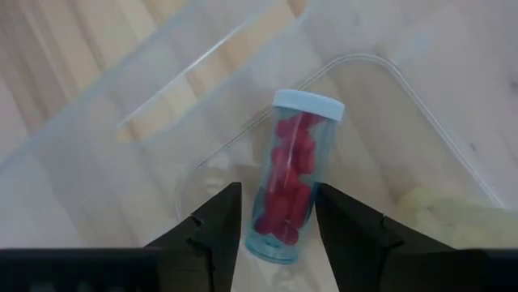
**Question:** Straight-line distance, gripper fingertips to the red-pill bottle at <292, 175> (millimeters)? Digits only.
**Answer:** 14

